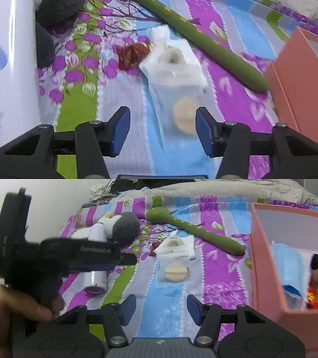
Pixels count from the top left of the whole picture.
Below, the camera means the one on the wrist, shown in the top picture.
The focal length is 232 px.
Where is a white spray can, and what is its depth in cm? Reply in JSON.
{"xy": [11, 56], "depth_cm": 18.7}
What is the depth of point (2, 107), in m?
0.17
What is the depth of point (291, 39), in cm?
36.5
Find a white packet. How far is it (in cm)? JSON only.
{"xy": [173, 62], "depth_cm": 32.5}
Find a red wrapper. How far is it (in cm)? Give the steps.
Pixel: (133, 54)
Edges: (131, 43), (136, 67)
Span in pixels = sqrt((136 - 131)^2 + (67 - 43)^2) = 25 px
Physical span ≈ 3.5 cm
Distance = focal length * physical span / span in pixels = 232 * 3.5 / 25 = 32.5 cm
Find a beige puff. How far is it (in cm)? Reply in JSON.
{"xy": [179, 108], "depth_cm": 27.9}
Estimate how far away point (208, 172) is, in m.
0.23
